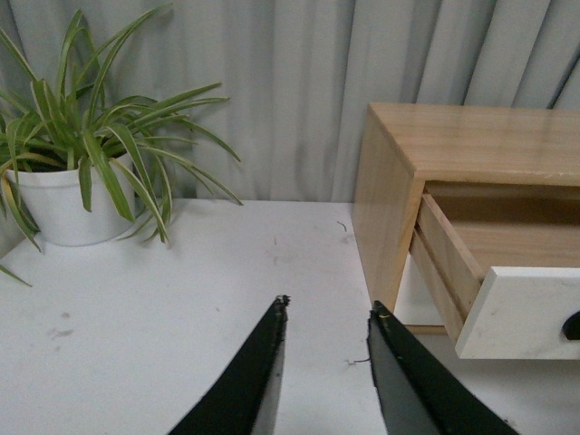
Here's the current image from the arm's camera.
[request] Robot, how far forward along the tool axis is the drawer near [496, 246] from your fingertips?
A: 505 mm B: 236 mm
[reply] B
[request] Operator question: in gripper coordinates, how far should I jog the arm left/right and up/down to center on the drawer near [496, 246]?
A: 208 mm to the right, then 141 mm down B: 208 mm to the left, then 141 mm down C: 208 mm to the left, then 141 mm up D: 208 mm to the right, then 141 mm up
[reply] A
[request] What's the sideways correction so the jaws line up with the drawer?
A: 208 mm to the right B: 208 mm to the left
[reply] A
